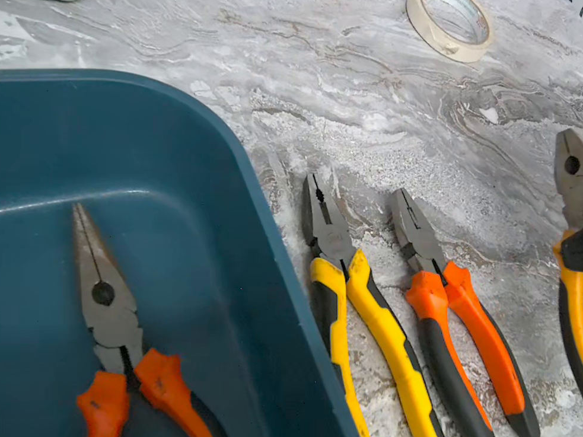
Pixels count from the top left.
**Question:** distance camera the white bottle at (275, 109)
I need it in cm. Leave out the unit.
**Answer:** Not in this picture

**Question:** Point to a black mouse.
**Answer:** Black mouse not found

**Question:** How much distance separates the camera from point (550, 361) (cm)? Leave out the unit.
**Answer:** 23.6

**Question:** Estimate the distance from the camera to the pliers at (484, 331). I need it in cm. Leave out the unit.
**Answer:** 21.9

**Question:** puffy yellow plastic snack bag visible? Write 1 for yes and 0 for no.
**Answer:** 0

